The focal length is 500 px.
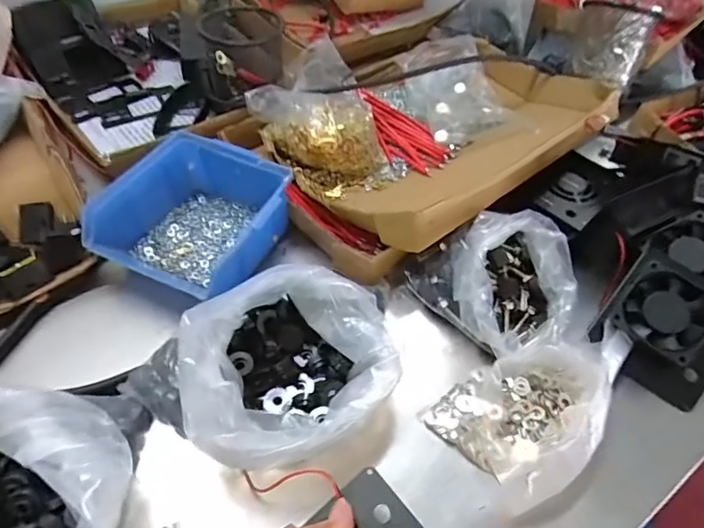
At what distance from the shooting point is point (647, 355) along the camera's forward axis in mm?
372

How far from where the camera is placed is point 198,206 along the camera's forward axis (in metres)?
0.477

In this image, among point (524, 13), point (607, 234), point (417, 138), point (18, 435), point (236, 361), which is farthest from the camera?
point (524, 13)

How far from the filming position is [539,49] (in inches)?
27.55

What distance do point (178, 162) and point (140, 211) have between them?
2.30 inches

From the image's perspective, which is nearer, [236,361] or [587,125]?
[236,361]

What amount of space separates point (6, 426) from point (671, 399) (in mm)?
448

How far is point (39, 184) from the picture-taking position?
1.365 feet

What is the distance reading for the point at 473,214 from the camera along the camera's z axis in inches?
15.91

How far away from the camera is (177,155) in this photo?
45.1 cm

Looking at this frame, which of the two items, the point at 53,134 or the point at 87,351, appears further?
the point at 53,134

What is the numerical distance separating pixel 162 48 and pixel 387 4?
360 mm

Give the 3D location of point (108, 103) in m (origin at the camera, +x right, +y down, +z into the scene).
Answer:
(-0.285, -0.188, 0.585)

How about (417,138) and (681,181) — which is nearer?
(681,181)

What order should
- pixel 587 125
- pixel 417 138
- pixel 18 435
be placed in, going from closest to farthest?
pixel 18 435
pixel 587 125
pixel 417 138

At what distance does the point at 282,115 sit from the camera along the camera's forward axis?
19.45 inches

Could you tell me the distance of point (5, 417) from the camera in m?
0.292

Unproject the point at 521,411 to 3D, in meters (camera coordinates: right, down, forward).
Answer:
(0.122, 0.106, 0.360)

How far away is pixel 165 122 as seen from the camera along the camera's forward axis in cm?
54.8

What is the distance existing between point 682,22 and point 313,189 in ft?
1.972

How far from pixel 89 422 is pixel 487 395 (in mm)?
263

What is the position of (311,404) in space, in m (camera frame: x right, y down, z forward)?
(-0.028, 0.097, 0.345)

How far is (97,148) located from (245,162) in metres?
0.199
